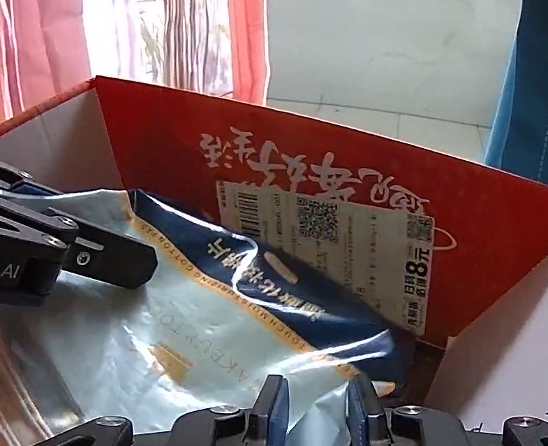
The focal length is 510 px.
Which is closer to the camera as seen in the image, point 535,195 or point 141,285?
point 141,285

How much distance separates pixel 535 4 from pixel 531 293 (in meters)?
0.182

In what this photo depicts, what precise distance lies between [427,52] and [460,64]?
5.05 inches

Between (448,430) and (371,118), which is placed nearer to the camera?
(448,430)

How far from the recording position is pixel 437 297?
0.867 feet

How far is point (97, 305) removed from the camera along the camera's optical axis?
0.551 feet

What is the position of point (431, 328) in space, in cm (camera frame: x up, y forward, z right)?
(-5.8, 27.5, 8.6)

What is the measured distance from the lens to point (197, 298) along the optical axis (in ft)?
0.563

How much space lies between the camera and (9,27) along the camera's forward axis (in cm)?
54.3

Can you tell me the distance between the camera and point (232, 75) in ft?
2.974

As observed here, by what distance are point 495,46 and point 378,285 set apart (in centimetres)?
173.1

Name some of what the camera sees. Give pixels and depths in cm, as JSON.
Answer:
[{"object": "open red cardboard box", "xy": [509, 222], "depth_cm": 22.6}]

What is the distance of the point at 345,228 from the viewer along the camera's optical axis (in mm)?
275

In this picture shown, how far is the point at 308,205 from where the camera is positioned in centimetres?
28.1

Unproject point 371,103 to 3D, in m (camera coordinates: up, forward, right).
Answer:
(0.463, 1.948, 0.365)

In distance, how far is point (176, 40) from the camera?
78.3 centimetres

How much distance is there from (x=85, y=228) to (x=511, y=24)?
186.7 centimetres

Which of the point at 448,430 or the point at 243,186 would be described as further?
the point at 243,186
